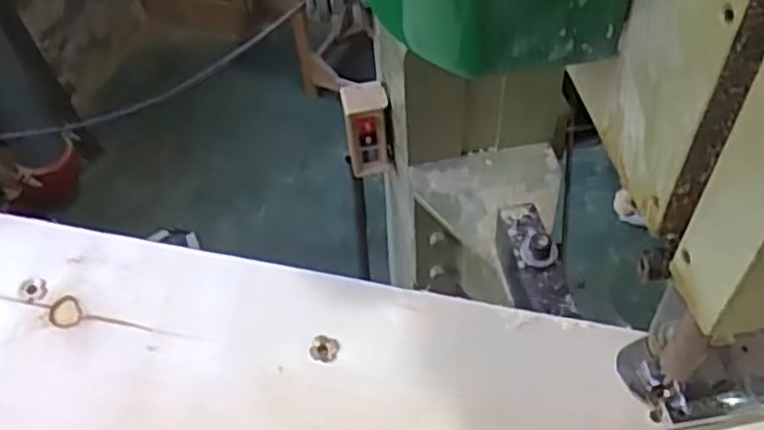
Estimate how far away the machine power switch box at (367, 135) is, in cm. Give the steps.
Edges: (361, 83), (375, 174)
Actual size ≈ 10.8 cm
Size in pixels = √((375 - 361)² + (174 - 83)²) = 92 px
Focal length ≈ 730 px
Distance = focal length × actual size / size in pixels = 730 × 10.8 / 92 = 85.7 cm
